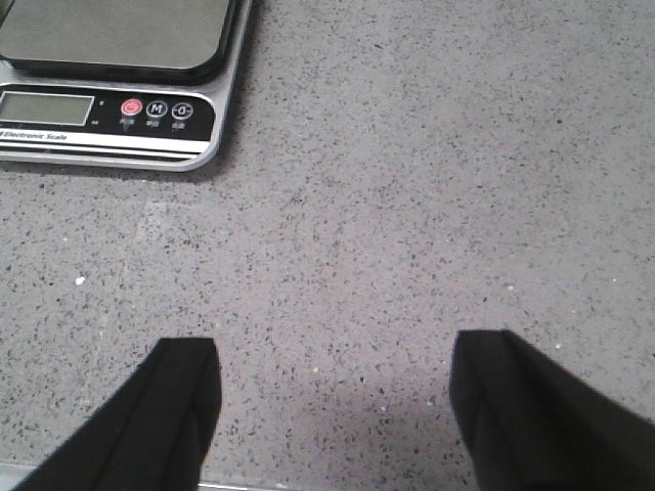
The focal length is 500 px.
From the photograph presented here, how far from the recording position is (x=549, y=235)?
275 mm

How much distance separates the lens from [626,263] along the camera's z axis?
26.7 centimetres

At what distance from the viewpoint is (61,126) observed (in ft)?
0.934

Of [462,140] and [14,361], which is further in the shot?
[462,140]

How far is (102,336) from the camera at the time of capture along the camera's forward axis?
24.7 cm

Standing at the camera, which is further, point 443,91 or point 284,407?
point 443,91

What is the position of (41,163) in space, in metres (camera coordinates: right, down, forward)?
(-0.166, -0.041, 0.299)

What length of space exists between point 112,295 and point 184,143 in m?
0.089

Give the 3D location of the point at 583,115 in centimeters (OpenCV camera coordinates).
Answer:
(16.2, -7.4, 31.7)

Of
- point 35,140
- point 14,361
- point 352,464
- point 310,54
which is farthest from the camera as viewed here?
point 310,54

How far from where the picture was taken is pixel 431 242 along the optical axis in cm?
27.3

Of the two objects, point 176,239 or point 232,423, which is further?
point 176,239

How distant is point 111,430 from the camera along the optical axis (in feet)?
0.250

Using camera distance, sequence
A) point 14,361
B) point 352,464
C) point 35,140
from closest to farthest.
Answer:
point 352,464, point 14,361, point 35,140

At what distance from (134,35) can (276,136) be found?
0.102m

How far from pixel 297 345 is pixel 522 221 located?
14.1 centimetres

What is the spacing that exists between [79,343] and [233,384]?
0.258 feet

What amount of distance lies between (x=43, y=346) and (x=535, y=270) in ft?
0.816

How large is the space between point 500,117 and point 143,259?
22.9cm

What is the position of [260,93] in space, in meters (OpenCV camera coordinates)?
(-0.041, -0.090, 0.326)

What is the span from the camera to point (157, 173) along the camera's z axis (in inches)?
11.62

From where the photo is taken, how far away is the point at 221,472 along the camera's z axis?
218mm

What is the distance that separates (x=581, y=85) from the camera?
0.330 m
